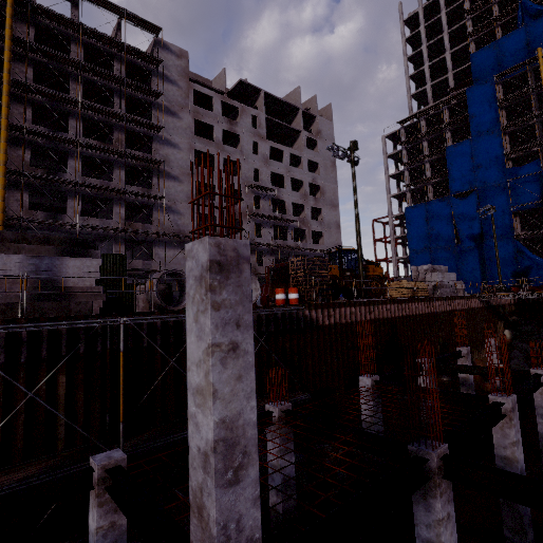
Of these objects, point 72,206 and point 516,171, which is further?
point 516,171

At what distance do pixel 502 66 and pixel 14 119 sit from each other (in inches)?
2538

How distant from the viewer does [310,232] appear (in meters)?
53.6

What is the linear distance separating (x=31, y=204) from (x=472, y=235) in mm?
57183

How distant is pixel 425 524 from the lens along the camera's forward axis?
22.6ft

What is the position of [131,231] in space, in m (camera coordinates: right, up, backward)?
(-14.28, 4.15, -35.67)

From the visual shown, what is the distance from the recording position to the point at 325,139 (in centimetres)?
5876

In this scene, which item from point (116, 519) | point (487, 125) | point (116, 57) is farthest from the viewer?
point (487, 125)

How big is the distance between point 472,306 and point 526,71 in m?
38.7

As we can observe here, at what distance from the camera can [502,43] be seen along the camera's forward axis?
165 ft

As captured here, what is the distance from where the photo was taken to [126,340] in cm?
1238

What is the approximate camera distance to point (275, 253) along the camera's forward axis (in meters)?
52.9

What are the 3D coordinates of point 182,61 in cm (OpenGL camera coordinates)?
(-1095, 2616, -4238)

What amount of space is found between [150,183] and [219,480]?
4081cm

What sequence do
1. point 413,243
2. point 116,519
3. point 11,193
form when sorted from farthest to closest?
point 413,243
point 11,193
point 116,519

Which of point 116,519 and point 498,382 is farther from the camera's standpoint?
point 498,382

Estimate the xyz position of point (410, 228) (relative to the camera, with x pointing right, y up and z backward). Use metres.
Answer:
(24.32, 7.55, -57.37)

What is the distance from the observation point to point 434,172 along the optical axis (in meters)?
60.1

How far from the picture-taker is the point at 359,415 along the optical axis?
18.9 m

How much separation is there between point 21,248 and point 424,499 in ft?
51.8

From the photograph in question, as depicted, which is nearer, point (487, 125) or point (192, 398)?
point (192, 398)

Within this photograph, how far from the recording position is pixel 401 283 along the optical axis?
89.8 feet

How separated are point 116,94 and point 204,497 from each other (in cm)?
4247
